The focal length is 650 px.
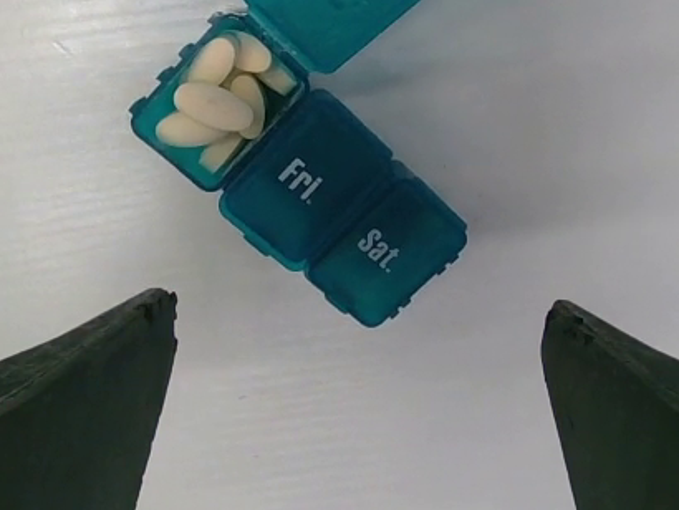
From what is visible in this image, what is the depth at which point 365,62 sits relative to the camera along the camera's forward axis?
17.2 centimetres

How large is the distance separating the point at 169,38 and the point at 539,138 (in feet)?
0.345

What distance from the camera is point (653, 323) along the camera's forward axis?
0.694 ft

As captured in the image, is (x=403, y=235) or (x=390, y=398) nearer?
(x=403, y=235)

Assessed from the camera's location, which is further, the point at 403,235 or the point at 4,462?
the point at 403,235

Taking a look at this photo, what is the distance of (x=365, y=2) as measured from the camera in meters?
0.130

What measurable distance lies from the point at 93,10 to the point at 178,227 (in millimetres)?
61

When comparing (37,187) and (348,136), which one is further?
(37,187)

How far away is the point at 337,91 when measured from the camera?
17.5 cm

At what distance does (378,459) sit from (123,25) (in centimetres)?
15.8

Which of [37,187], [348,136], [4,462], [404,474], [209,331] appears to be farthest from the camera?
[404,474]

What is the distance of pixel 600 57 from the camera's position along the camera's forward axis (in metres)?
0.176

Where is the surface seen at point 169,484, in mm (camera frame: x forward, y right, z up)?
(223, -57, -77)

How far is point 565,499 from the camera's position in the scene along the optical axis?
0.239 meters

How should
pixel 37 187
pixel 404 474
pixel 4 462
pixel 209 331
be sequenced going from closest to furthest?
pixel 4 462 < pixel 37 187 < pixel 209 331 < pixel 404 474

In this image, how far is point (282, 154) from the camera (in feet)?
0.509

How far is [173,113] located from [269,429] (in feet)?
0.367

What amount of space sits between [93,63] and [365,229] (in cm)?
8.2

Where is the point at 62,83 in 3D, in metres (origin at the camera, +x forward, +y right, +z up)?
(0.169, -0.072, 0.045)

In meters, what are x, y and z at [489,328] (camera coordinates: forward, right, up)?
(0.208, 0.048, -0.024)

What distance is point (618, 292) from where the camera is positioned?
20.6 cm

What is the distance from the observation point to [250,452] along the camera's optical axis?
220mm

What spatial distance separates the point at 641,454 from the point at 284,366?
0.428 ft
